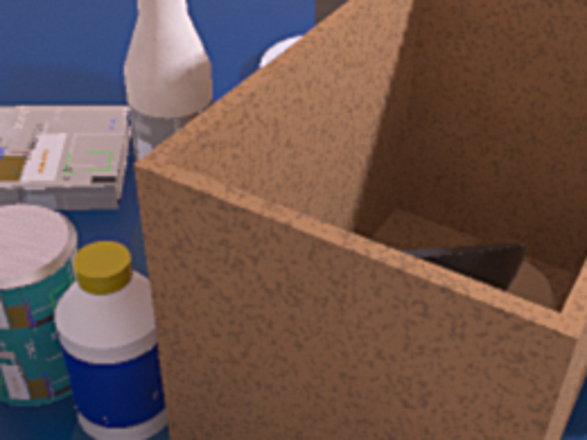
direct distance the bottle seen at (111, 346)–the surface at (299, 429): 4.6 inches.
distance from camera to the can seen at (14, 298): 19.1 inches.
est. distance the surface at (165, 75) to the can seen at (14, 298): 7.3 inches.
range to the bottle seen at (111, 346): 18.6 inches.
